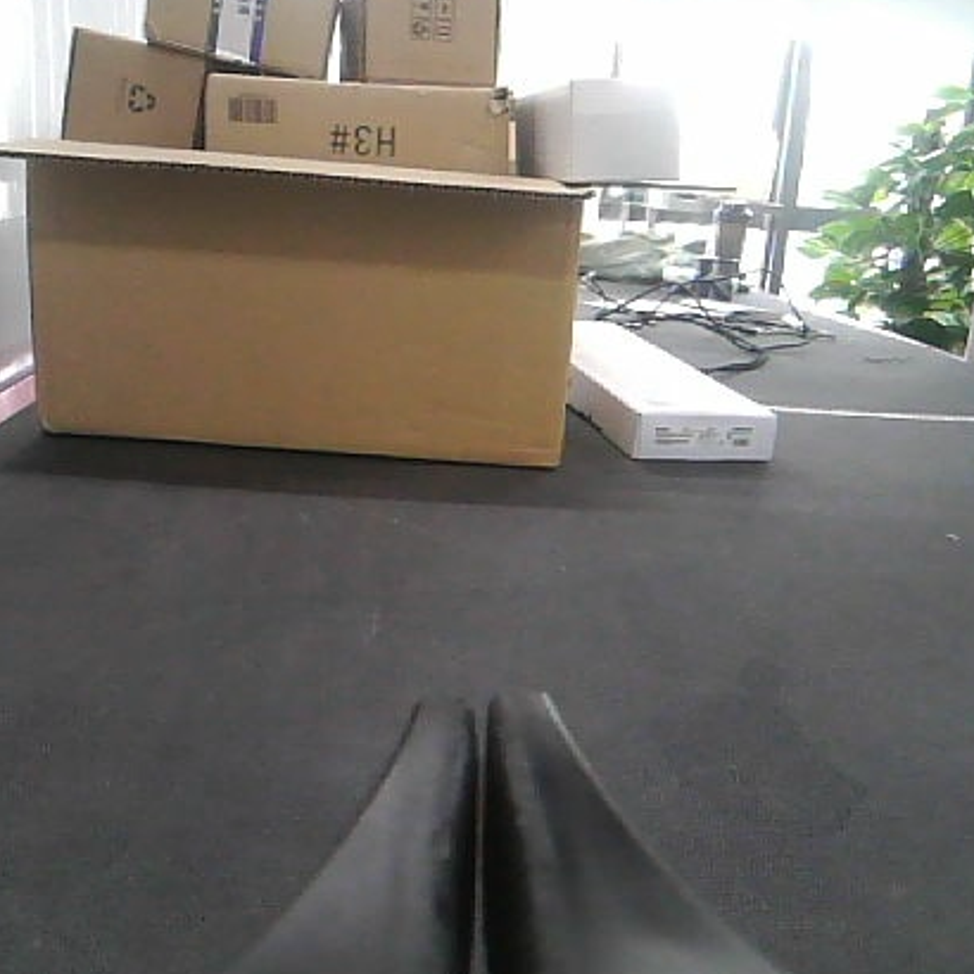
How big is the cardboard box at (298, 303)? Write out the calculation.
Real size ≈ 43.5 cm
Endpoints: (31, 284), (571, 324)
Size in the image = √((571 - 31)² + (324 - 284)²) = 541 px
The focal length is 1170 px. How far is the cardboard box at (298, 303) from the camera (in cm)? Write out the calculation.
Distance from the camera = focal length · real size / size in the image = 1170 · 43.5 / 541 = 94.1 cm
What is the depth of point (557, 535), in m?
0.835
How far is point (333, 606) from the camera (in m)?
0.680
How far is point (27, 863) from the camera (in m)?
0.425
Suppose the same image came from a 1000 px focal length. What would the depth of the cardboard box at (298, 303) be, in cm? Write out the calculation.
Distance from the camera = focal length · real size / size in the image = 1000 · 43.5 / 541 = 80.4 cm
